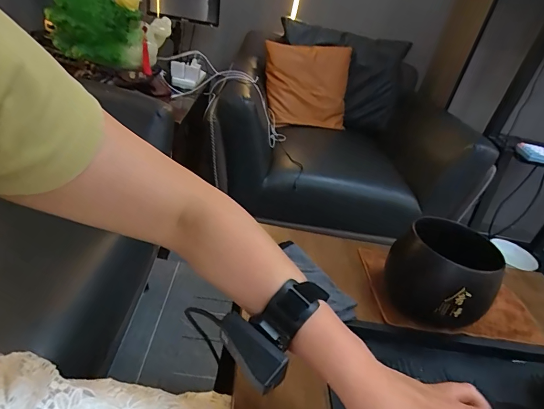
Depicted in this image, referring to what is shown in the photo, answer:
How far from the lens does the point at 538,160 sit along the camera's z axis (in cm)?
136.0

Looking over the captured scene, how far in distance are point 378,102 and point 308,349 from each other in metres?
1.69

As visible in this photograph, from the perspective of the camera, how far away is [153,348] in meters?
1.04

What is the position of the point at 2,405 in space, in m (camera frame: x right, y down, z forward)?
(-0.265, 0.197, 0.357)

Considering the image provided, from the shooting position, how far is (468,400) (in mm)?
322

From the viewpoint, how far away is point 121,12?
1.08 metres

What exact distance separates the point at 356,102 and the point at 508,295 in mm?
1413

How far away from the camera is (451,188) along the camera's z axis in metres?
1.44

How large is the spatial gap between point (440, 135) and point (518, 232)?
3.086 feet

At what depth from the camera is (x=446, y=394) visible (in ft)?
1.06

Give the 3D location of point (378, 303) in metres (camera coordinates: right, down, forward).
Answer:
(0.168, 0.156, 0.575)

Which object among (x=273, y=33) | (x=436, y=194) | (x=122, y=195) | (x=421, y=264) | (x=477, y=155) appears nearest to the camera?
(x=122, y=195)

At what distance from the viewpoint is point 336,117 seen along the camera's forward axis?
5.642 feet

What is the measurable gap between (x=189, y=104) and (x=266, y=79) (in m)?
0.46

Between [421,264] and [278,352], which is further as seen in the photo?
[421,264]

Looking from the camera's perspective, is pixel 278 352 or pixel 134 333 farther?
pixel 134 333

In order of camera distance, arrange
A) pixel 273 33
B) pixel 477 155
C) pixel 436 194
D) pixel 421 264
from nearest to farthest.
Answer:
1. pixel 421 264
2. pixel 477 155
3. pixel 436 194
4. pixel 273 33

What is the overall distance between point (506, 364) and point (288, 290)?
0.41 metres

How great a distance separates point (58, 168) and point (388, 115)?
1793mm

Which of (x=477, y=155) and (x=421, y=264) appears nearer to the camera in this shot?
(x=421, y=264)

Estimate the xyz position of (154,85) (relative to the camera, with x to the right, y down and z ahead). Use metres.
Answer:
(-0.414, -0.419, 1.283)

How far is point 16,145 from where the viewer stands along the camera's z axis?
21.1 cm

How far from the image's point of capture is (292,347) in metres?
0.32
